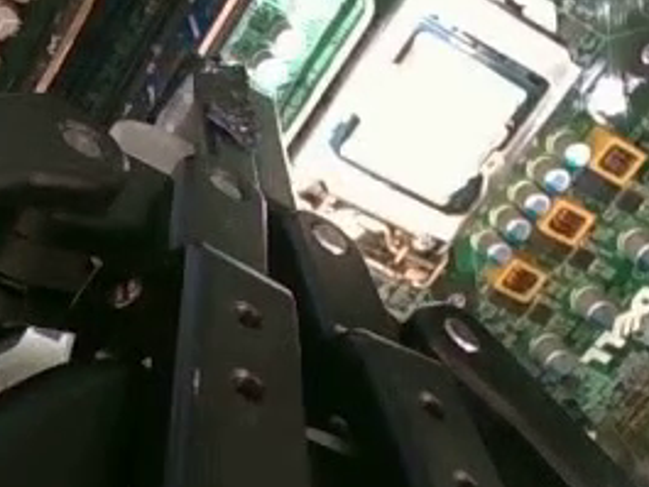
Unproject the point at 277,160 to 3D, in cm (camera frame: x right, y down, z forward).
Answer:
(-0.7, -1.3, 14.6)

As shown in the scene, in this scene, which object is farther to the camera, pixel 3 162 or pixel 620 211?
pixel 620 211

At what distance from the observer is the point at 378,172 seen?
0.741 ft

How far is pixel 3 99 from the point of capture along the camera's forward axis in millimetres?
109

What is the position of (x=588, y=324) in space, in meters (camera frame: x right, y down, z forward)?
(0.067, 0.020, 0.266)

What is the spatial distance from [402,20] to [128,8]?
0.194ft

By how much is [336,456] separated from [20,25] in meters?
0.126

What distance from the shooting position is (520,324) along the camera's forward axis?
262 millimetres

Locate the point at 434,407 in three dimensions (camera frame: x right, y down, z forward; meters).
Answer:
(0.010, 0.016, 0.098)

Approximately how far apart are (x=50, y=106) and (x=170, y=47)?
0.245 feet

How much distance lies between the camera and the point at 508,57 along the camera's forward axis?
0.218m

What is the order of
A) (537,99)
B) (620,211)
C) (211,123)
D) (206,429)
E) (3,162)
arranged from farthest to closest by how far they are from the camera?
(620,211), (537,99), (211,123), (3,162), (206,429)

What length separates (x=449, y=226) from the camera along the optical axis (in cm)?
23.7

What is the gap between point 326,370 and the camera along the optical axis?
104 mm

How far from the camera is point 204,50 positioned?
0.183m

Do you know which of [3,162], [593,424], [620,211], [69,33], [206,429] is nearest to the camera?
[206,429]

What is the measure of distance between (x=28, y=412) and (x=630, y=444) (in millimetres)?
243

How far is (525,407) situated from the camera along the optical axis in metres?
0.115

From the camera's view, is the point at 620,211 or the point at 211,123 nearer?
the point at 211,123

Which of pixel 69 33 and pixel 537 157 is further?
pixel 537 157

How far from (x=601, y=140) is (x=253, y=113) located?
11.0cm

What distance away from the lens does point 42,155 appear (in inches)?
4.09
